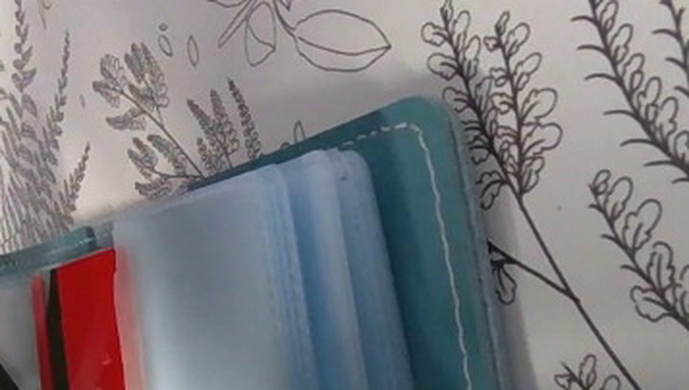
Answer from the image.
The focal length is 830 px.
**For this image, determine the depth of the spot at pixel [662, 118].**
approximately 8.0 cm

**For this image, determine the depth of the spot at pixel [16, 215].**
approximately 21.9 cm

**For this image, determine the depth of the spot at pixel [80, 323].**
approximately 15.8 cm

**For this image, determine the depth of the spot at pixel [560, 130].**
approximately 8.9 cm

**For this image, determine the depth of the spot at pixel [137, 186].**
approximately 16.4 cm

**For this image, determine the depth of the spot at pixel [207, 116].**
approximately 14.2 cm

